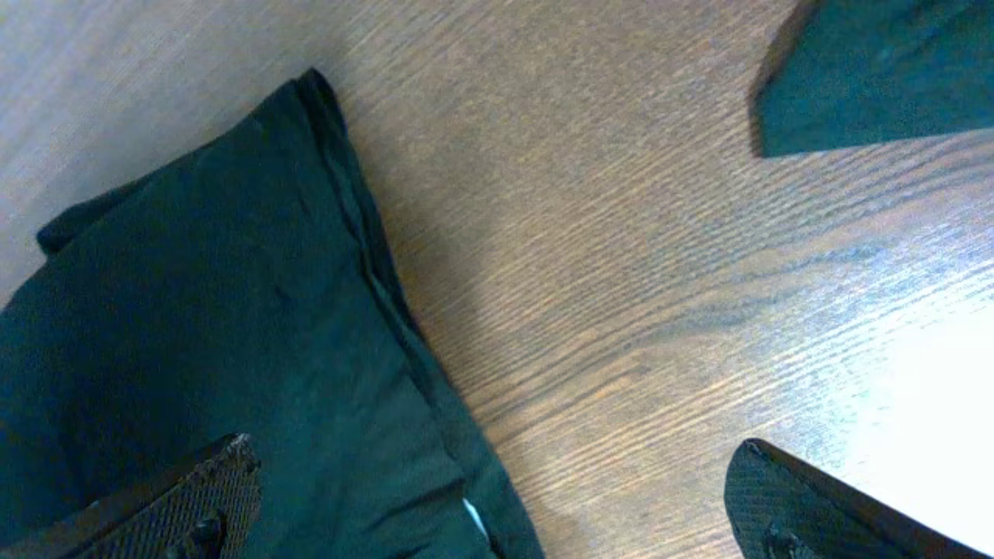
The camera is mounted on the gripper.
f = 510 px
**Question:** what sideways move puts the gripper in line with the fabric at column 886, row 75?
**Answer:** It comes to 0.143 meters to the right.

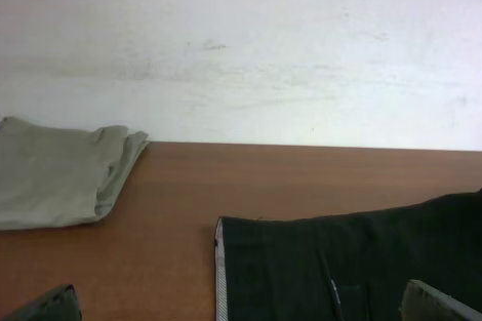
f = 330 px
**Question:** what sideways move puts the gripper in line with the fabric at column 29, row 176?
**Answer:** It comes to 0.286 meters to the left.

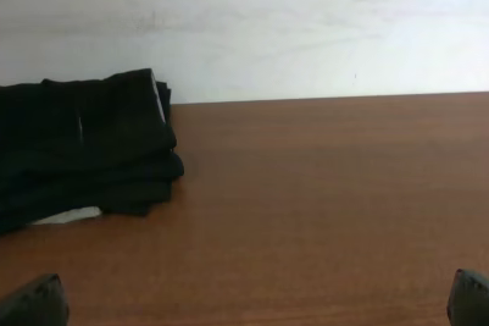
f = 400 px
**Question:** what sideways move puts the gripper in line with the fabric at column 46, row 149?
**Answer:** It comes to 0.226 meters to the left.

